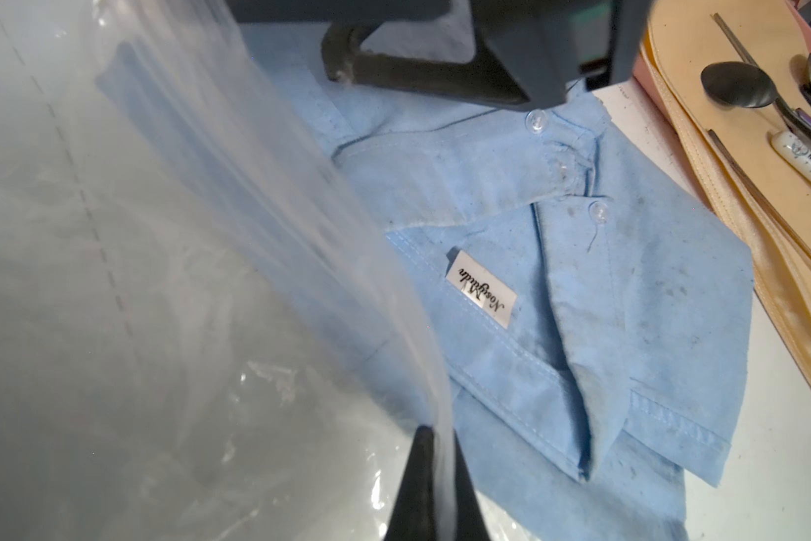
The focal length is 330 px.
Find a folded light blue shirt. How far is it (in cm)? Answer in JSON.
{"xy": [626, 292], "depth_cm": 16.4}
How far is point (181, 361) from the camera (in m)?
0.117
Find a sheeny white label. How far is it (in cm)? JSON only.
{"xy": [479, 288], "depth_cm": 14.6}
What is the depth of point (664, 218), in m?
0.179
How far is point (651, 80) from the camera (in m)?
0.239
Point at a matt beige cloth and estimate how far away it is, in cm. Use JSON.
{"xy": [689, 51], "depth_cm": 27.3}
